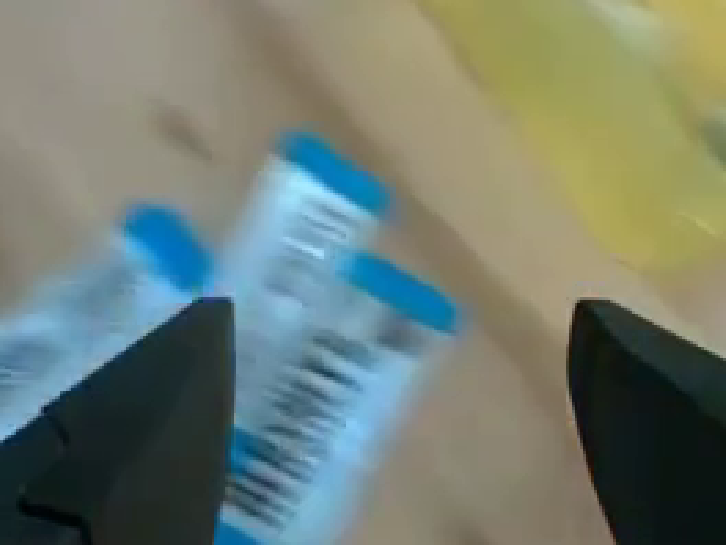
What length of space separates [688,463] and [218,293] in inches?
6.23

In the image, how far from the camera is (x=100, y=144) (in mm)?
254

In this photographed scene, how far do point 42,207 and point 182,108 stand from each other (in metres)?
0.05

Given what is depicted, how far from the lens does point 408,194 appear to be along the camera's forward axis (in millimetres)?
265

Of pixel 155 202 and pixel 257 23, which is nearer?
pixel 155 202

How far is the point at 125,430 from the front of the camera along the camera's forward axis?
0.07m

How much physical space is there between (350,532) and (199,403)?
0.15 m

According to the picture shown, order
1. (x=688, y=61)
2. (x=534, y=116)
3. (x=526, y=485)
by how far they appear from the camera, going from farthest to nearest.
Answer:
(x=688, y=61)
(x=534, y=116)
(x=526, y=485)

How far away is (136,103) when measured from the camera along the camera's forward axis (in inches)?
10.29

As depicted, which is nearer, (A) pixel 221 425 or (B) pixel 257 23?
(A) pixel 221 425

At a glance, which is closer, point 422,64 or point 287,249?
point 287,249

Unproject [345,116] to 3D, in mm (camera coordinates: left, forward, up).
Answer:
(6, 272, 48)

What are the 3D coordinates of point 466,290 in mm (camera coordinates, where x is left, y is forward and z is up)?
(-29, 255, -5)

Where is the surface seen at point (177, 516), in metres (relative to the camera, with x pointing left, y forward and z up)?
(0.016, 0.080, -0.021)

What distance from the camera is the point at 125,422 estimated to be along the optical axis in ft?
0.24

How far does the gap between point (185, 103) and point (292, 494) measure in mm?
120

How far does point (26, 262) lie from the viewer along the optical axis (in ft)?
0.77

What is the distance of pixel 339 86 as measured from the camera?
0.28m

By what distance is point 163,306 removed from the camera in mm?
226

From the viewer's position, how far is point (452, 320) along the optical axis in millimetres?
246

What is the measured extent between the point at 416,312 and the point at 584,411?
0.14 meters

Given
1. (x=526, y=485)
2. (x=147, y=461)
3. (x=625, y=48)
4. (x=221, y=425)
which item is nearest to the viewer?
(x=147, y=461)
